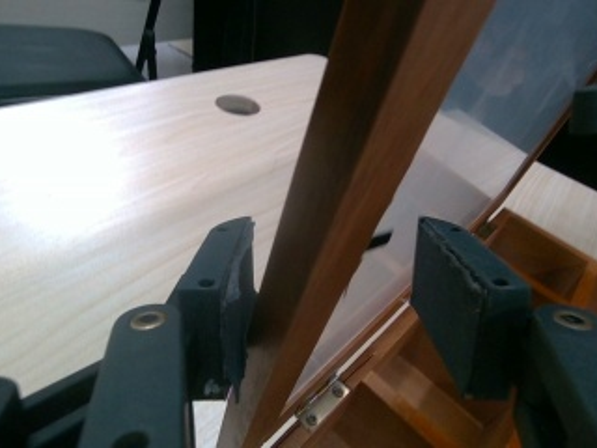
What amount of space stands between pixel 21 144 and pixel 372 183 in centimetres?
35.0

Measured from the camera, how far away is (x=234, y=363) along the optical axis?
0.08m

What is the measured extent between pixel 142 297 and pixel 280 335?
0.18m

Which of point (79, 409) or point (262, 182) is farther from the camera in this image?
point (262, 182)

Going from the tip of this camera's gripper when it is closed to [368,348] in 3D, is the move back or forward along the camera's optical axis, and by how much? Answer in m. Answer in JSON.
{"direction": "forward", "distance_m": 0.066}

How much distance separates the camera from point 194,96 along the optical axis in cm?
44.3

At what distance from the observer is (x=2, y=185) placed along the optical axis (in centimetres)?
27.8

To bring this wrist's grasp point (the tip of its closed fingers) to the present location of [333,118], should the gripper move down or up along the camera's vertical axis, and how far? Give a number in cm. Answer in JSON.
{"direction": "up", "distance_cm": 2.1}

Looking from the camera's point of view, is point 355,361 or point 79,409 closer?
point 79,409

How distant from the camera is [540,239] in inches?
11.05

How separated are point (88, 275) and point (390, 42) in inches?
9.49

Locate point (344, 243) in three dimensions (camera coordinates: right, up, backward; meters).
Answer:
(0.007, -0.003, -0.064)

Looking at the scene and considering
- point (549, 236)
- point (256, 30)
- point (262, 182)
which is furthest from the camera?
point (256, 30)

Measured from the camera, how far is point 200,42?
1515 mm

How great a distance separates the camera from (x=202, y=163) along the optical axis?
350 mm

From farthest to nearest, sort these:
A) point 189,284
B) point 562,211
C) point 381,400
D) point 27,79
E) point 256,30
point 256,30, point 27,79, point 562,211, point 381,400, point 189,284

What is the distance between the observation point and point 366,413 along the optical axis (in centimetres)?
17.3

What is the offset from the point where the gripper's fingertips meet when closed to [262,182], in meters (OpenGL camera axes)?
(-0.040, 0.043, -0.233)

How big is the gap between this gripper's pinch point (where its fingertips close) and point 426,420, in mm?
93

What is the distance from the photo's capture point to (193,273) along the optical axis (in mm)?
77

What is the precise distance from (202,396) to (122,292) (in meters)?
0.18

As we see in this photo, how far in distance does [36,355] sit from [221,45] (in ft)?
4.94

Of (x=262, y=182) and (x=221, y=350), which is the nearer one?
(x=221, y=350)

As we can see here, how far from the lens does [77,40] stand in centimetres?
104.5

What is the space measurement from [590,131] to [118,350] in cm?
23.3

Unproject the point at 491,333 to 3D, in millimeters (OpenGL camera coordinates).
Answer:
(33, -19, -69)

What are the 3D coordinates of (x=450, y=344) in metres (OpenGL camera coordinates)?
(0.030, -0.024, -0.079)
